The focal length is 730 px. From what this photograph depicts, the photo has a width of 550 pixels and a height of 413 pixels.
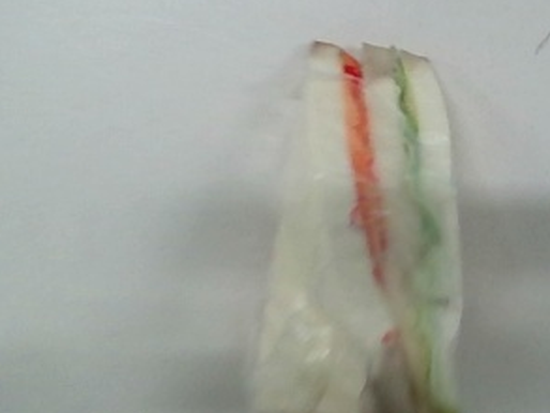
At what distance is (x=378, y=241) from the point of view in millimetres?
277

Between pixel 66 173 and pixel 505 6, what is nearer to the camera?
pixel 505 6

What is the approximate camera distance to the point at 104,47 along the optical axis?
0.285 metres

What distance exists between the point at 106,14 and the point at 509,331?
20.2cm

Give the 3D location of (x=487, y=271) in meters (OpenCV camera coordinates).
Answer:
(0.086, 0.026, 0.288)

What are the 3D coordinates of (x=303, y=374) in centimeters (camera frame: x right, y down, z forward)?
(1.2, 6.8, 29.5)

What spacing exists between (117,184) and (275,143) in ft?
0.208

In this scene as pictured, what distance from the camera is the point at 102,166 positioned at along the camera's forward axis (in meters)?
0.292

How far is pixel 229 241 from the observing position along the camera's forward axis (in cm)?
29.3

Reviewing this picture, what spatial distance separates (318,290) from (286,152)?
0.183ft

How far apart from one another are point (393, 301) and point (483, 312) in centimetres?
4.2

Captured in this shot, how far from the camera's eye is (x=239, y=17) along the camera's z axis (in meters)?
0.279

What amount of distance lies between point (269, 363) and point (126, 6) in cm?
14.9

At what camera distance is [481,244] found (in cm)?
28.7

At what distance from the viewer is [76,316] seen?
0.302m

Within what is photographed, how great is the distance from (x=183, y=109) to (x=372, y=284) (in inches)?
3.90

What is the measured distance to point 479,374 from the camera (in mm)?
295

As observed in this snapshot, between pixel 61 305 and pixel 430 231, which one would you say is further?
pixel 61 305

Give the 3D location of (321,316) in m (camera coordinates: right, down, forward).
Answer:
(0.019, 0.043, 0.285)

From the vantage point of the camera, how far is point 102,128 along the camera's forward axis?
0.290 m

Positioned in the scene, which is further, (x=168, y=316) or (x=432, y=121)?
(x=168, y=316)
